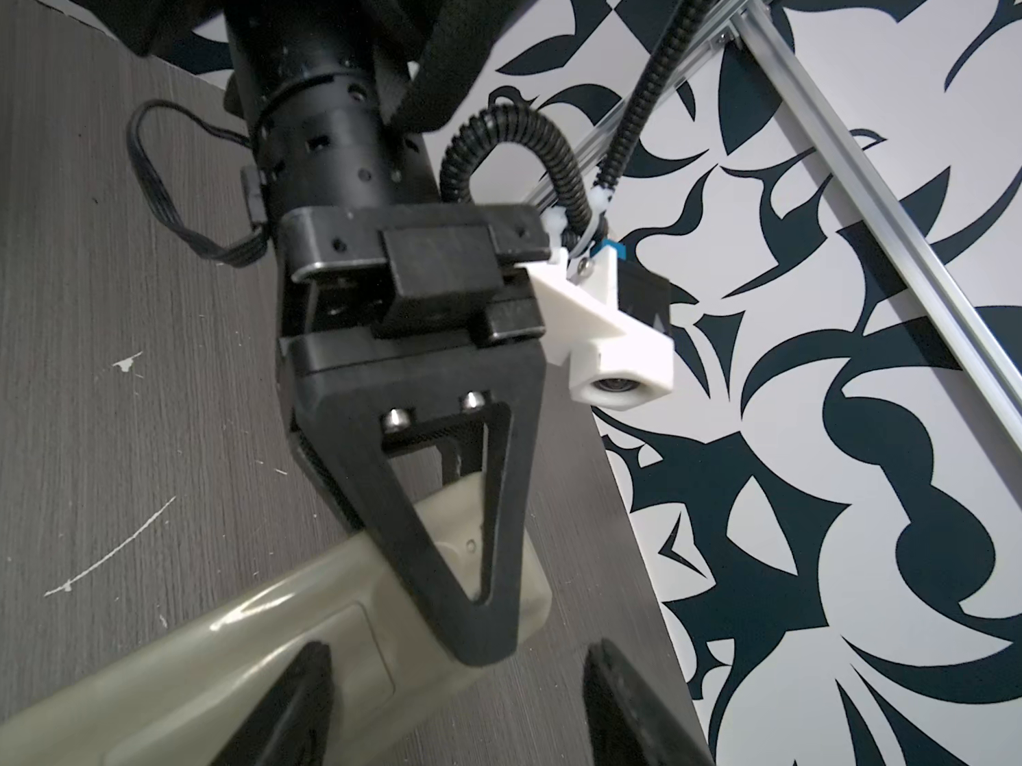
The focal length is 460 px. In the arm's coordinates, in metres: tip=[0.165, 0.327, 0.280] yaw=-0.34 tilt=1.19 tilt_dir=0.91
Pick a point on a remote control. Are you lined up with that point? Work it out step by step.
Remote control: pixel (232, 666)
Going straight down, the gripper lands at: (385, 677)
Error right in the image ≈ -0.033 m
Error up in the image ≈ 0.001 m
Image right, in the arm's axes = (cos(yaw), sin(yaw)) = (cos(-0.34), sin(-0.34)) = (0.943, -0.333)
Image up, in the arm's axes = (-sin(yaw), cos(yaw)) = (0.333, 0.943)
Move = error right × image right + error up × image up = -0.033 × (0.943, -0.333) + 0.001 × (0.333, 0.943) = (-0.031, 0.012) m
Goal = tip + move = (0.165, 0.327) + (-0.031, 0.012) = (0.134, 0.339) m
Distance to move = √((-0.031)² + 0.012²) = 0.033 m
Lined up (within 0.02 m)? 0.033 ≥ 0.02, so no
